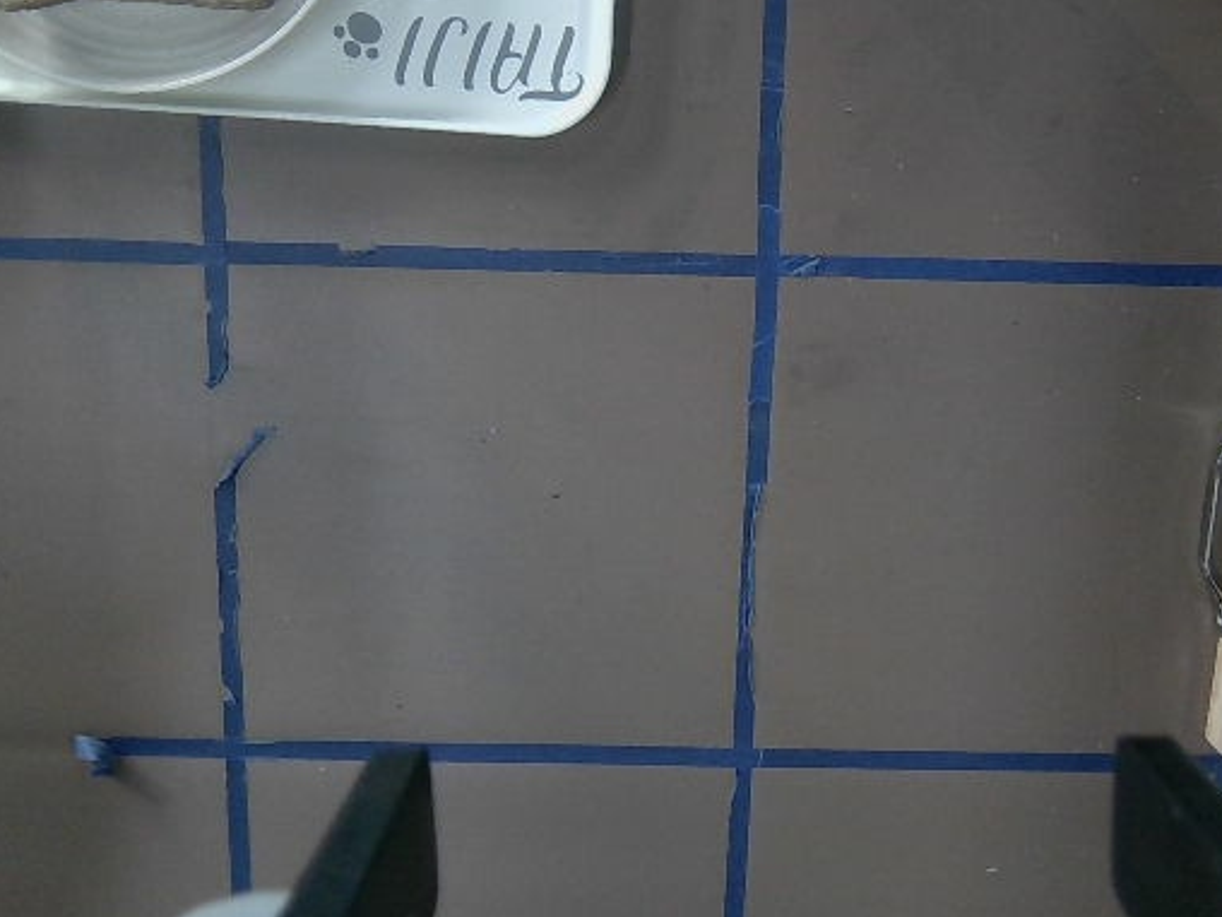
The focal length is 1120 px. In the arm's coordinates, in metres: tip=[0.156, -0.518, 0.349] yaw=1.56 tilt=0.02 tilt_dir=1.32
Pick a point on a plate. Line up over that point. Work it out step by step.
Plate: at (126, 49)
Spot straight below the gripper: (698, 402)
Gap right in the picture ≈ -0.241 m
Gap up in the picture ≈ 0.160 m
Picture right, in the arm's axes = (cos(yaw), sin(yaw)) = (cos(1.56), sin(1.56)) = (0.011, 1.000)
Picture up, in the arm's axes = (-sin(yaw), cos(yaw)) = (-1.000, 0.011)
Move = gap right * picture right + gap up * picture up = -0.241 * (0.011, 1.000) + 0.160 * (-1.000, 0.011) = (-0.163, -0.239) m
Target = tip + move = (0.156, -0.518) + (-0.163, -0.239) = (-0.007, -0.757) m
Length of the move = sqrt((-0.163)^2 + (-0.239)^2) = 0.289 m
Lined up already (within 0.02 m)? 0.289 >= 0.02, so no
